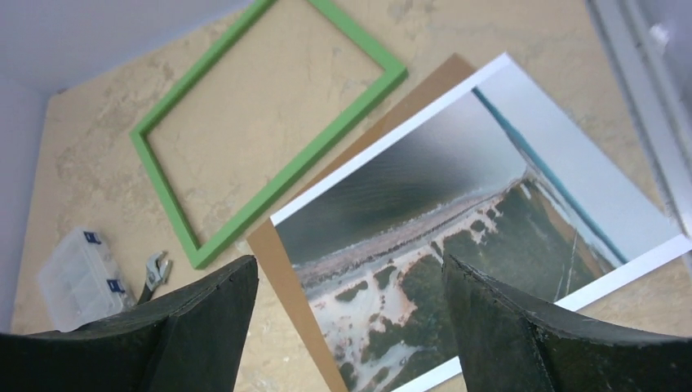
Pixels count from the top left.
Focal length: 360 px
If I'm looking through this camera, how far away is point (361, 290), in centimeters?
45.4 cm.
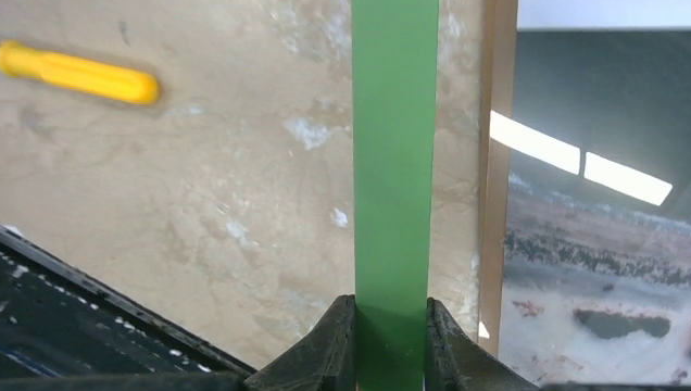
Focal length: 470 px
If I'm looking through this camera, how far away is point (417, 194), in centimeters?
12.2 cm.
